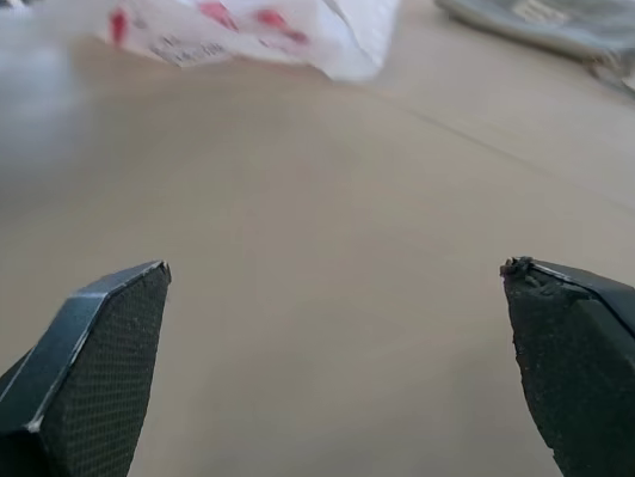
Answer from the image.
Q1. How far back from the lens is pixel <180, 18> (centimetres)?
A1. ~34.5 centimetres

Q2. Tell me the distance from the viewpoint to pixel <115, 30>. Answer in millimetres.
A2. ~349 millimetres

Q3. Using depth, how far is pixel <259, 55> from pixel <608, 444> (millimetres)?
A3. ~345 millimetres

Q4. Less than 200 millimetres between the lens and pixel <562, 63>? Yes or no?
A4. no

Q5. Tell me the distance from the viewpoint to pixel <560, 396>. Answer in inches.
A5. ~3.1 inches

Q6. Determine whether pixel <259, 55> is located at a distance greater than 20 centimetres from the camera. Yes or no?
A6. yes

